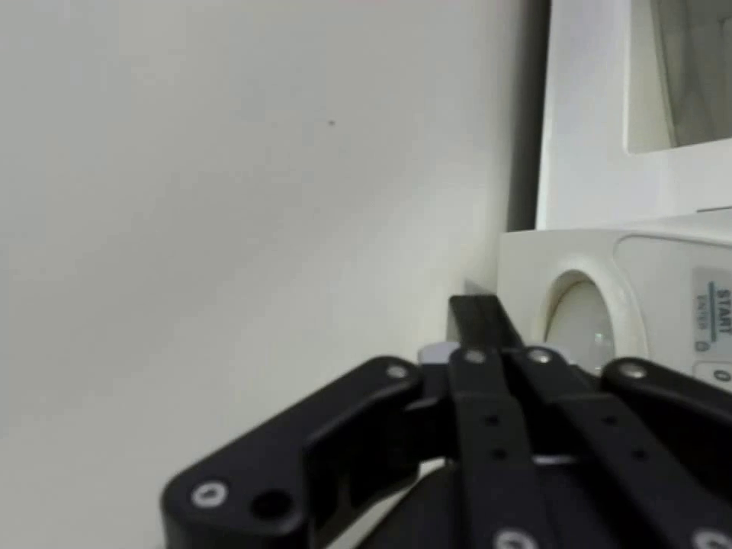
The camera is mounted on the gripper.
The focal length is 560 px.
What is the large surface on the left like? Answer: Plain, smooth and off-white
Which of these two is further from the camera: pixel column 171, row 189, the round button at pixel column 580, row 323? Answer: My answer is the round button at pixel column 580, row 323.
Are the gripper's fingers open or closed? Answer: The gripper's black fingers look closed, with their tips together.
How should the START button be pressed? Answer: Keep the gripper closed and push the labeled pad gently and straight in with a fingertip.
